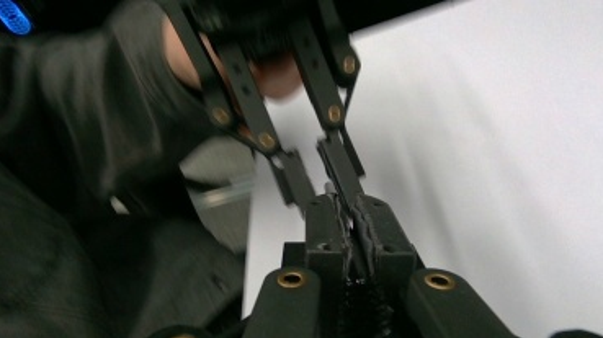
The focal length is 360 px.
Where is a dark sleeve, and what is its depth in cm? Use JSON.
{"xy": [80, 111], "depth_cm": 29.6}
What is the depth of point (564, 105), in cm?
26.5
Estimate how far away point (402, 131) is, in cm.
30.7
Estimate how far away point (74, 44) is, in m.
0.293
